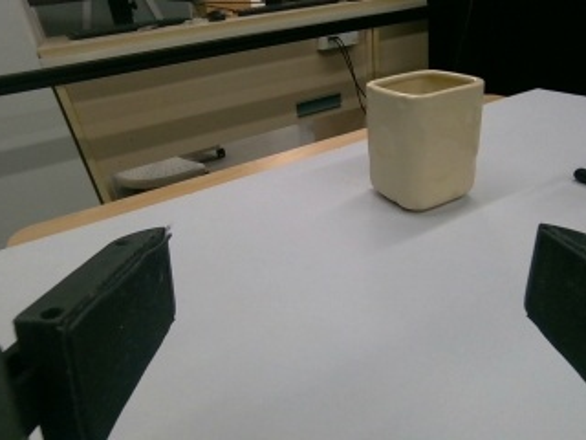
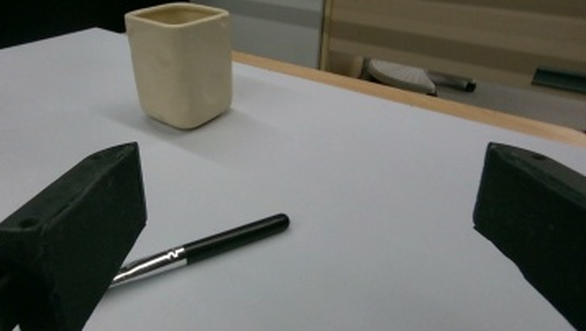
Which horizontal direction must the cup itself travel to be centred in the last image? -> right
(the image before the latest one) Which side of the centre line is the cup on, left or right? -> right
